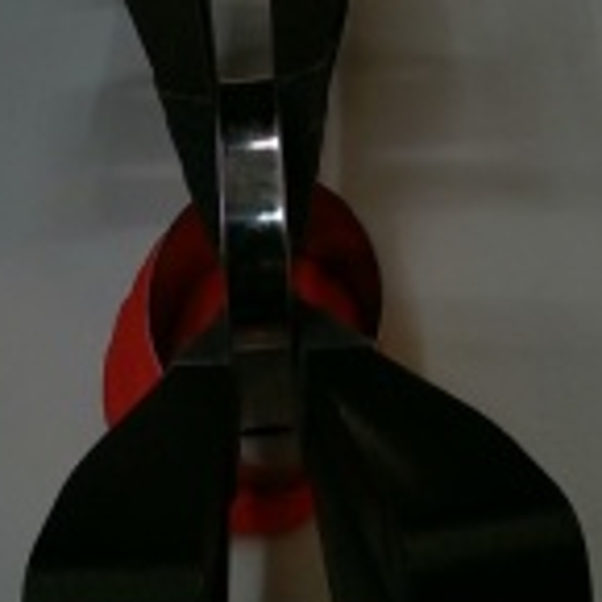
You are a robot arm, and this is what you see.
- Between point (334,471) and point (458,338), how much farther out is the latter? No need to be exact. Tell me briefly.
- The depth gap between point (334,471) and the farther point (458,338) is 0.08 m.
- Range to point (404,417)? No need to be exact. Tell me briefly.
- Relative to the camera, point (404,417) sits at a depth of 0.10 m.
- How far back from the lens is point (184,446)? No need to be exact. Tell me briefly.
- Along the camera's viewing axis, point (184,446) is 0.10 m out.
